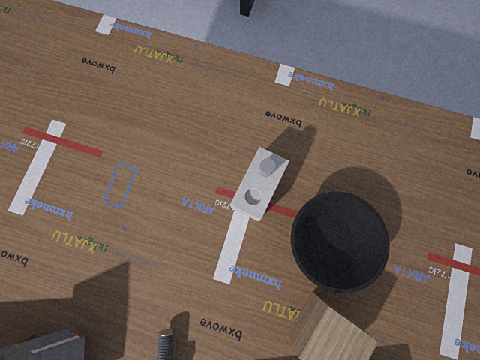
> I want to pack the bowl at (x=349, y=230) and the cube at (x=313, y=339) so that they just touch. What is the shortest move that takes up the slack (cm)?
1.1 cm
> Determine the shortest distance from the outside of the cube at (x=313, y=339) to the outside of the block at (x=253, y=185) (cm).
9.9 cm
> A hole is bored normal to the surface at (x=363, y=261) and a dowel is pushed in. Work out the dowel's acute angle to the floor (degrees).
30°
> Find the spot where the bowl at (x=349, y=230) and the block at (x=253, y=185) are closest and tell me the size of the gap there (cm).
3.1 cm
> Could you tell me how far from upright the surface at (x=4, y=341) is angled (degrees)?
0°
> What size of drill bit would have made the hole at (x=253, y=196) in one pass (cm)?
1.8 cm
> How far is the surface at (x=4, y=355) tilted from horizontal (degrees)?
90°
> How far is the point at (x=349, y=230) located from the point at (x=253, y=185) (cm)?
12.8 cm
